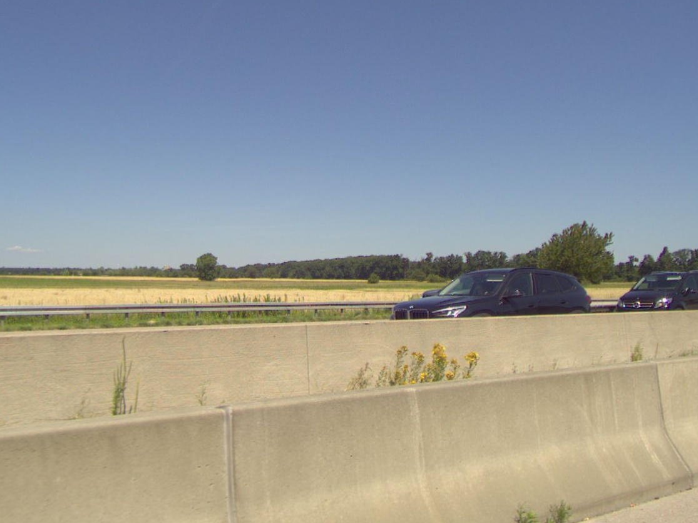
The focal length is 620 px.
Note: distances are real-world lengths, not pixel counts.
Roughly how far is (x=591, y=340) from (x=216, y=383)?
5.19 meters

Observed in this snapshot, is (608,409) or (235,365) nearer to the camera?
(608,409)

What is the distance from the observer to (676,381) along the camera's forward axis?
505 cm

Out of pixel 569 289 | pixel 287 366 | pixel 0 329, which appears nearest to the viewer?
pixel 0 329

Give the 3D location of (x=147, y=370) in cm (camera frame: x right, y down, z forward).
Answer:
(-159, 83, 471)

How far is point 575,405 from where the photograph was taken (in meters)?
4.23

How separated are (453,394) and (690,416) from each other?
2.53 metres

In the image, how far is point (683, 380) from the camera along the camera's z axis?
16.8ft

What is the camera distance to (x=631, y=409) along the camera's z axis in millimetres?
4638

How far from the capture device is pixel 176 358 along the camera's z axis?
4857 mm

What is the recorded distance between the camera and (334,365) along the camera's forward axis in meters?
5.77

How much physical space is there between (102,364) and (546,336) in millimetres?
5276

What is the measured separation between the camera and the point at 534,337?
756cm

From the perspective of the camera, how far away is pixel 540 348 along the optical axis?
758cm

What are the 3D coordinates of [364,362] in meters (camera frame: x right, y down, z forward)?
(0.13, 0.93, 5.98)

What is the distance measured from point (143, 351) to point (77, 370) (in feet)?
1.71

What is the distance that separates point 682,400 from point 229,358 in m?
3.60

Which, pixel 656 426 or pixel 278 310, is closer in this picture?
pixel 656 426

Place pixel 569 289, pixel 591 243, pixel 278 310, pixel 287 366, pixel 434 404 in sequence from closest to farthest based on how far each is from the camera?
pixel 434 404, pixel 287 366, pixel 569 289, pixel 278 310, pixel 591 243

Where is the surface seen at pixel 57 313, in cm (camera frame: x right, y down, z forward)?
(-1129, 194, 2281)

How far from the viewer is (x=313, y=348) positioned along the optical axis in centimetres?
567

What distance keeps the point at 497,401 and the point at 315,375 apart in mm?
2155

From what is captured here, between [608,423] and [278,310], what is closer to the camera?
[608,423]
